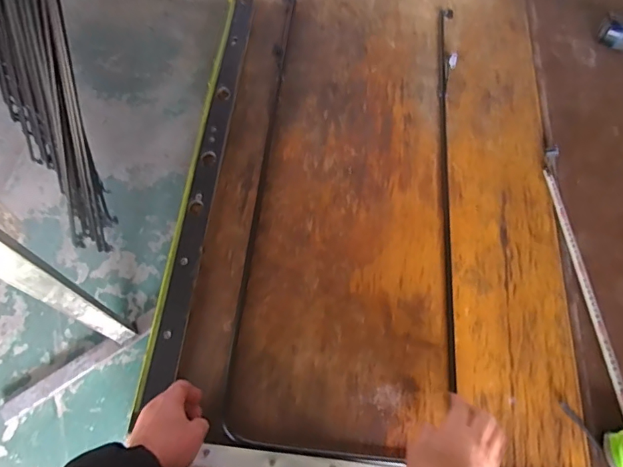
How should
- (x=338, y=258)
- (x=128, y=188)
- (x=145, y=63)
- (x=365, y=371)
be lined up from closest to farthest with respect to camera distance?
(x=365, y=371) → (x=338, y=258) → (x=128, y=188) → (x=145, y=63)

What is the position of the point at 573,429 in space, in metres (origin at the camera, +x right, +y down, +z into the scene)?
(0.371, 0.278, 0.678)

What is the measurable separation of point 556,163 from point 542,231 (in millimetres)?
146

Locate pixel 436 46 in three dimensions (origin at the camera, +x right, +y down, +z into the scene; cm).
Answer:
(26.0, -39.2, 97.9)

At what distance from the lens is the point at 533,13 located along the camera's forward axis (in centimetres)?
102.2

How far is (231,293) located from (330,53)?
52.8 cm

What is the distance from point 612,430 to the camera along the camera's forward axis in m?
0.67

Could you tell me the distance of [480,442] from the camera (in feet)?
1.89

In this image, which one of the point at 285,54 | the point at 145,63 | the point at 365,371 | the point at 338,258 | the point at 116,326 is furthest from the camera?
the point at 145,63

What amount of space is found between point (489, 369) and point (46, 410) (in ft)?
4.12

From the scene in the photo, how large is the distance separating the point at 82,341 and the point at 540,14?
150.8cm

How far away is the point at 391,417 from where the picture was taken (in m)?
0.68

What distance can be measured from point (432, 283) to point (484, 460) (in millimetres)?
271

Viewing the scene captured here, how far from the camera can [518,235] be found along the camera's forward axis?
2.640ft

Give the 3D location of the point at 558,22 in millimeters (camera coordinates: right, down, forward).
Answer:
(532, -457, 1014)

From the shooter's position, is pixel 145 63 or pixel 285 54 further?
pixel 145 63

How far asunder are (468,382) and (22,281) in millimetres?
755

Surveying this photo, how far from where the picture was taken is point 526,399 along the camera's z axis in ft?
2.28

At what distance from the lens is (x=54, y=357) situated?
138.1 centimetres

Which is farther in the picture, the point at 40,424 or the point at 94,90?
the point at 94,90

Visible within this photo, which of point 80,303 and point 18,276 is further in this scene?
point 80,303

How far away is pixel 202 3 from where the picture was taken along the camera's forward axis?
202.6 centimetres

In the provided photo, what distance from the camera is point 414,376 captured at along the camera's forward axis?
2.300ft
